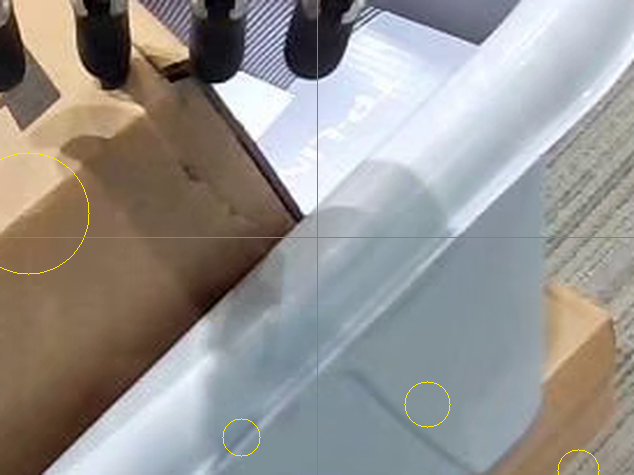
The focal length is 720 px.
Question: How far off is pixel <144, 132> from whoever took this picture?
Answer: 158mm

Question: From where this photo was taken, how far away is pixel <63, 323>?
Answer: 170mm

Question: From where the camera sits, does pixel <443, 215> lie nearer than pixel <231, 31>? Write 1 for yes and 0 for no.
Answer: 0

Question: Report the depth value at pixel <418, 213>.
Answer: 169mm

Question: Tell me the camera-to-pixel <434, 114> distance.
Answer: 176mm

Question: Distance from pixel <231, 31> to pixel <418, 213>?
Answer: 57mm

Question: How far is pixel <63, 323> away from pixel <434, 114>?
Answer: 99mm

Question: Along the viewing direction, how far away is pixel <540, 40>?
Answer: 182mm

